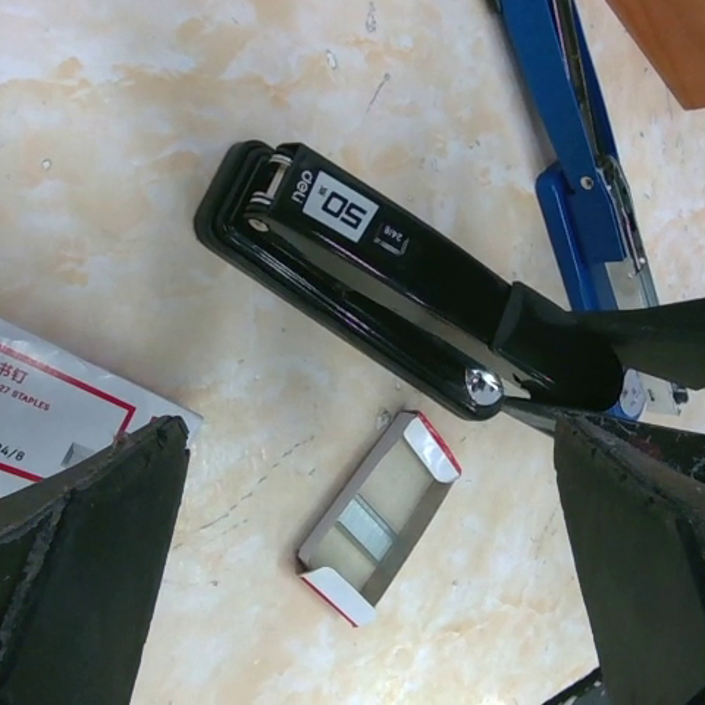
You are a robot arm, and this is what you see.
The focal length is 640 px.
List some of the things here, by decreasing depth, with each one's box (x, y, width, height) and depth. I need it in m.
- blue stapler: [496, 0, 191, 419], 0.285 m
- open staple box tray: [298, 411, 163, 216], 0.232 m

